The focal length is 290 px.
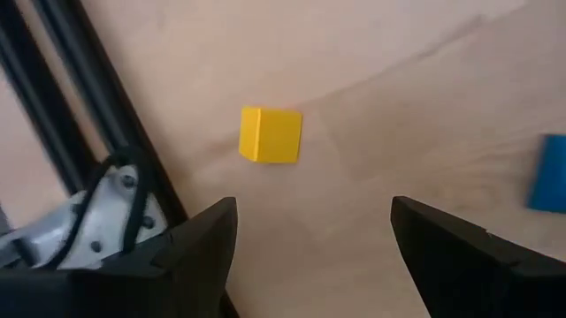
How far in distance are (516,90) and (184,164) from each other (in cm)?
20.6

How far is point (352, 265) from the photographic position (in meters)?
0.187

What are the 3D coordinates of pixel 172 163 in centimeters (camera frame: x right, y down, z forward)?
(-8.4, 0.2, 21.2)

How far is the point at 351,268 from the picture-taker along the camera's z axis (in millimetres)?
188

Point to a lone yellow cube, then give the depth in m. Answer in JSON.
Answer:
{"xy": [271, 135], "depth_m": 0.172}

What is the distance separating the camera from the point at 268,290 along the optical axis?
21.1cm

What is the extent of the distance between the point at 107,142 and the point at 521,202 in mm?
261

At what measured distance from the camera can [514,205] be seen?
153mm

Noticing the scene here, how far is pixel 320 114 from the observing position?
173 millimetres

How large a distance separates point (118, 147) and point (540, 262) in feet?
0.732

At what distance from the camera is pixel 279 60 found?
0.572ft

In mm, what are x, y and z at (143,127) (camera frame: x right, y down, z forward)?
(-106, -26, 213)

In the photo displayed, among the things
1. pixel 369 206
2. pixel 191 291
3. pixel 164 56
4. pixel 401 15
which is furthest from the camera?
pixel 164 56

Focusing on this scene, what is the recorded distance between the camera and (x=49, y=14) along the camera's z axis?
198 mm

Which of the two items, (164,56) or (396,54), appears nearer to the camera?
(396,54)

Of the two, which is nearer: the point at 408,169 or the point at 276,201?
the point at 408,169

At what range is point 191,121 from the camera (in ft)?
0.658

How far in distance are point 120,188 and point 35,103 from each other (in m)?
0.099
